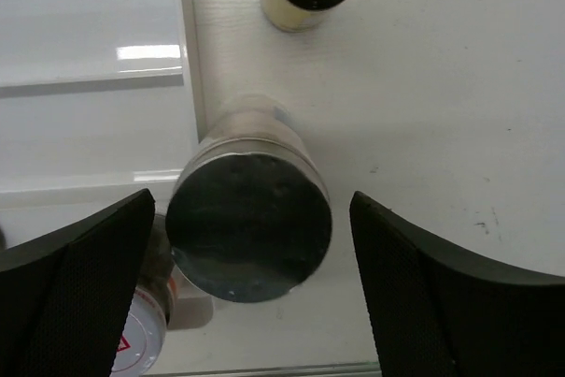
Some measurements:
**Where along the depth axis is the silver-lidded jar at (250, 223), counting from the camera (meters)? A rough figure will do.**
0.12 metres.

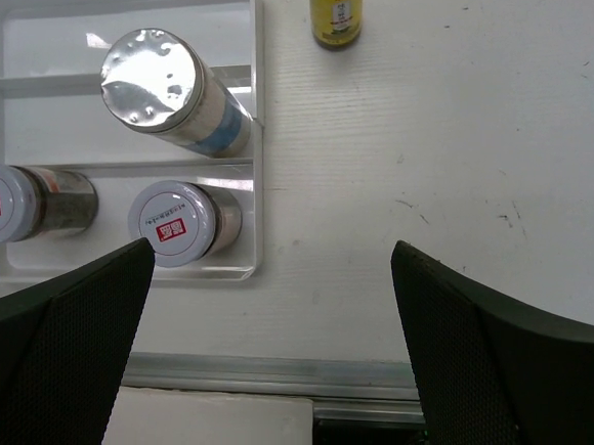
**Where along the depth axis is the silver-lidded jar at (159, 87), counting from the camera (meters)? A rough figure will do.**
0.22 metres.

